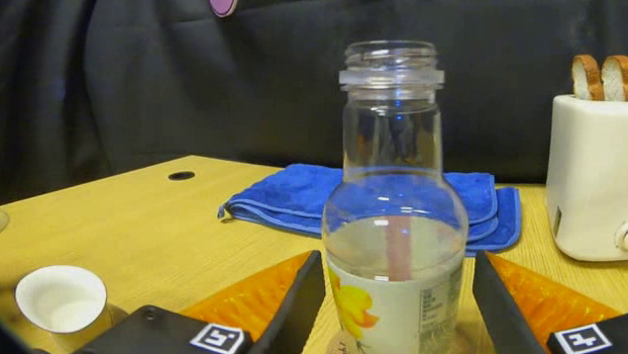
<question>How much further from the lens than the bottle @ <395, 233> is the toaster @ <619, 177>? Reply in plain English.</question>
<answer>Estimated 5.6 cm.</answer>
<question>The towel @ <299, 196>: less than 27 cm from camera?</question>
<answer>No.</answer>
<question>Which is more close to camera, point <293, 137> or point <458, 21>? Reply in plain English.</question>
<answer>Pretty sure it's point <458, 21>.</answer>
